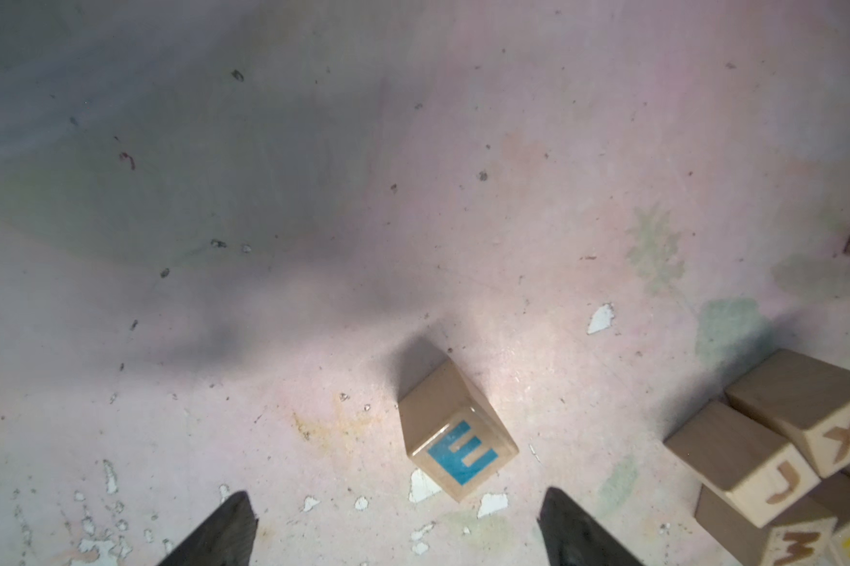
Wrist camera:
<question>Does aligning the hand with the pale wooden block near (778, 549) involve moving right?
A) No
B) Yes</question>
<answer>B) Yes</answer>
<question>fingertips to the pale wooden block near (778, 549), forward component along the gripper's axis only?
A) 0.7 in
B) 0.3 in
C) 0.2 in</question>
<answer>A) 0.7 in</answer>
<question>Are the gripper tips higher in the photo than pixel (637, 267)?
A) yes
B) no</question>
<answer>B) no</answer>
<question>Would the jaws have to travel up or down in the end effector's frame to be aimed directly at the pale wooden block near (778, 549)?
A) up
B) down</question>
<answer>B) down</answer>
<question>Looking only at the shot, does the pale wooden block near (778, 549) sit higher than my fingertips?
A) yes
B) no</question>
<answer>B) no</answer>
